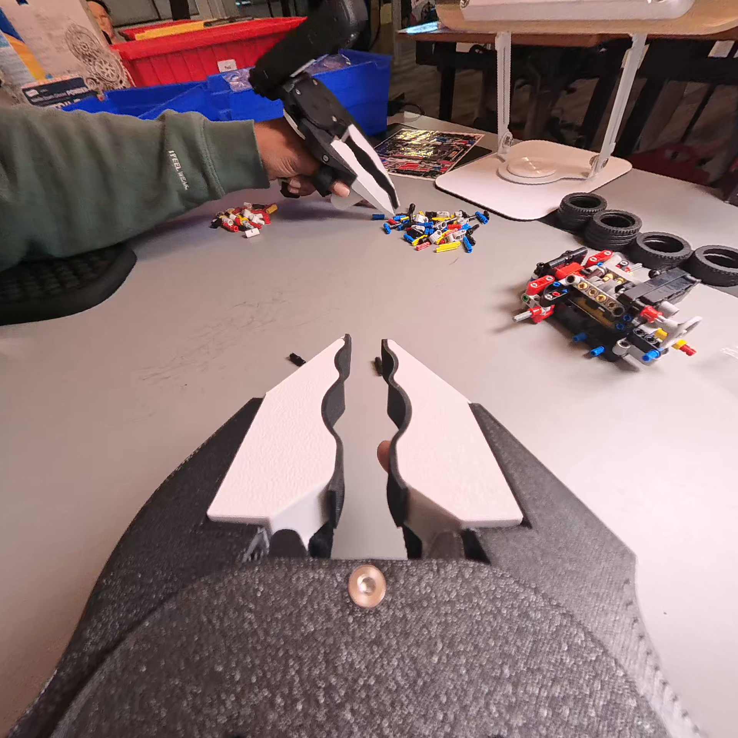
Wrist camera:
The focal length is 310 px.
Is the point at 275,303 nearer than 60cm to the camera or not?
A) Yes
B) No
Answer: A
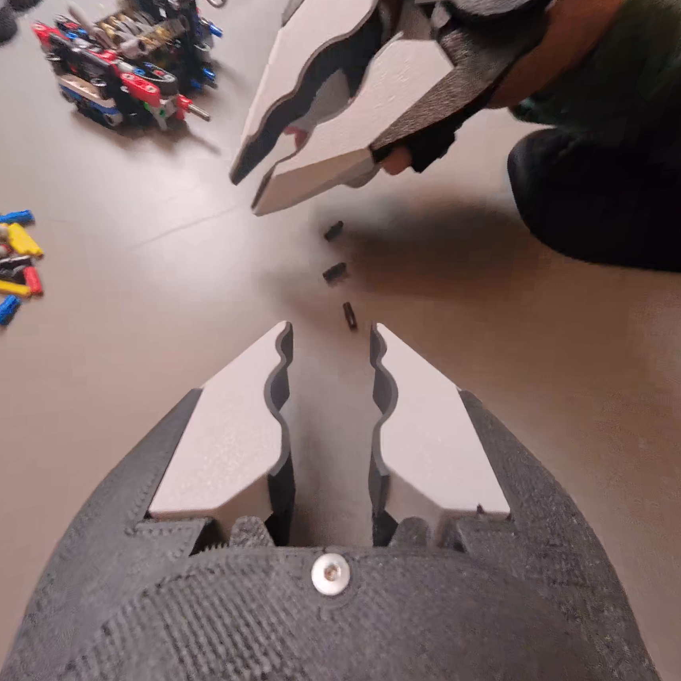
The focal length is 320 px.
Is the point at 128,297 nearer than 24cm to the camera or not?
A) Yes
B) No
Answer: A
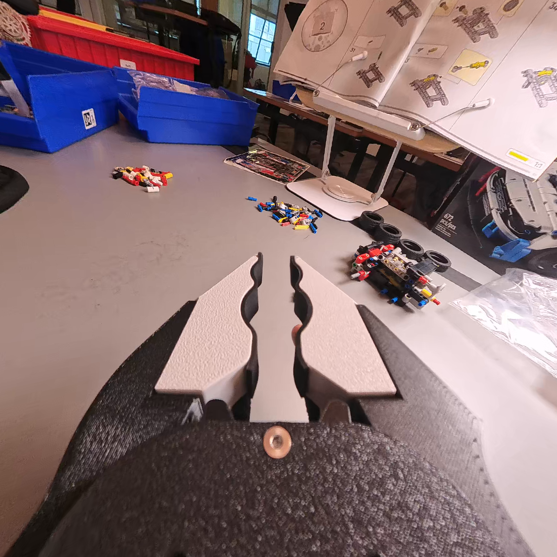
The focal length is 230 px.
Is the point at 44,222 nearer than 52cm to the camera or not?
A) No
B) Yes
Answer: B
